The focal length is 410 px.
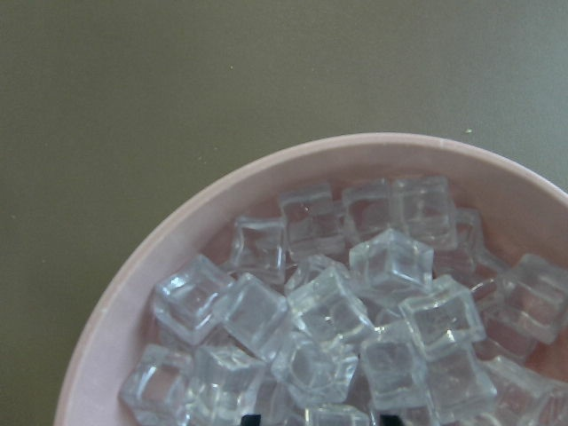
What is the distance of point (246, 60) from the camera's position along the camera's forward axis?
22.6 centimetres

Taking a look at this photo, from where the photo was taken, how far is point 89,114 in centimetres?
21.7

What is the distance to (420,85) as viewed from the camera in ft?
0.770

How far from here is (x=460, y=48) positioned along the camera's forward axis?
0.782 feet

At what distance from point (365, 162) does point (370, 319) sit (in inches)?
2.33

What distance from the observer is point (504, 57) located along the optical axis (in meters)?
0.241

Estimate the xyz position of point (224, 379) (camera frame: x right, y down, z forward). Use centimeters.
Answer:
(-2.3, 6.3, 15.4)

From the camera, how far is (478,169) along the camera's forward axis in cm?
13.6

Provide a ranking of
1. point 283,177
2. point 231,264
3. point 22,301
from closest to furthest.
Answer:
point 283,177 → point 231,264 → point 22,301

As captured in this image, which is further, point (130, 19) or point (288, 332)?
point (130, 19)

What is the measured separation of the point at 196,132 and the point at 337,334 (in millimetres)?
130

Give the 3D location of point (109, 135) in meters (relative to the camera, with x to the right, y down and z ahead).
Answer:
(-0.093, -0.040, 0.217)

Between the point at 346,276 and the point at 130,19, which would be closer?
the point at 346,276

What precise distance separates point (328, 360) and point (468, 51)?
0.635ft

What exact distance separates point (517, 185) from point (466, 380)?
2.88 inches

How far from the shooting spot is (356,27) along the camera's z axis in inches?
9.18

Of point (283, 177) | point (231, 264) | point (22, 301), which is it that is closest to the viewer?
point (283, 177)

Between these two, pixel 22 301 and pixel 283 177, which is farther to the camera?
pixel 22 301

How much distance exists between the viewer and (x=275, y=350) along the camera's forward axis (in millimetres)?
154

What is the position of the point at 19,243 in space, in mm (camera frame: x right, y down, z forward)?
(-136, 16, 210)

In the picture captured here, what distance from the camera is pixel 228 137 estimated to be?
22.3 cm

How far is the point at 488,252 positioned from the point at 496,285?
1.3 centimetres

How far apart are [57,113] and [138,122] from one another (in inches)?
1.64
